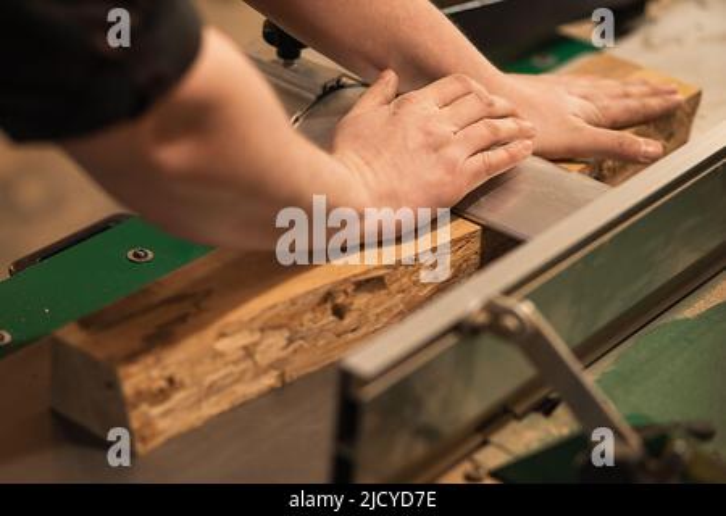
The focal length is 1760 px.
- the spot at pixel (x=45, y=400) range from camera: 1.35 metres.
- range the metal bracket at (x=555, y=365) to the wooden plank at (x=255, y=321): 0.24 metres.
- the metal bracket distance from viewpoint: 1.21 metres.
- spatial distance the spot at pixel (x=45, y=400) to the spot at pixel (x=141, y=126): 0.29 metres.
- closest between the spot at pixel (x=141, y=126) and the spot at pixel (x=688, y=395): The spot at pixel (x=141, y=126).
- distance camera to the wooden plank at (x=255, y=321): 1.31 metres.
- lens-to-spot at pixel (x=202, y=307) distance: 1.31 metres.
